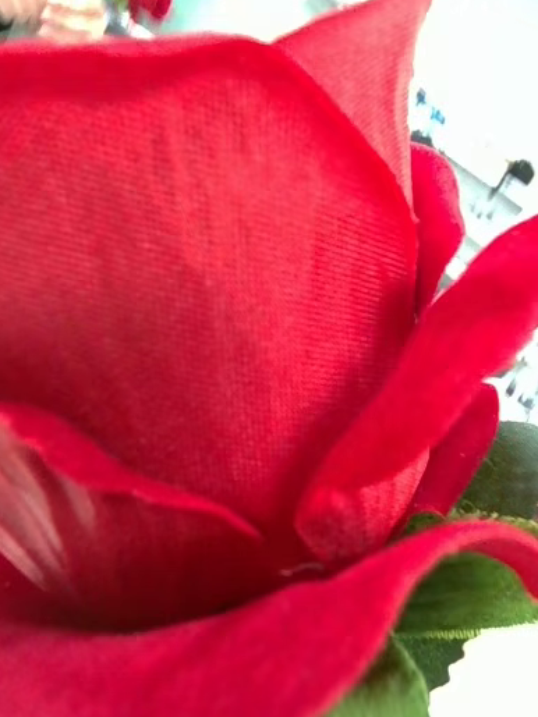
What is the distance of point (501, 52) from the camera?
4.848 metres

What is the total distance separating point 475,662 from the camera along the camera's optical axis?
2.436 ft

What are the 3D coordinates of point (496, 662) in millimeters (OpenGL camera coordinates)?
(329, -440, -763)

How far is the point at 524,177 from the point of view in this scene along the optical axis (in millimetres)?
5058

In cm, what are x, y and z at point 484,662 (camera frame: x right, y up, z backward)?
(30.6, -43.3, -75.2)

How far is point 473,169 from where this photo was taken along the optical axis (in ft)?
17.249

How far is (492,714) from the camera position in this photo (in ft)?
2.207

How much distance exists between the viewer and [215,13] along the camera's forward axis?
6130 millimetres

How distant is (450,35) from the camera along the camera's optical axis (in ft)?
16.883

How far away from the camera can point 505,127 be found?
16.627 ft

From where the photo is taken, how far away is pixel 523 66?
476.0 cm
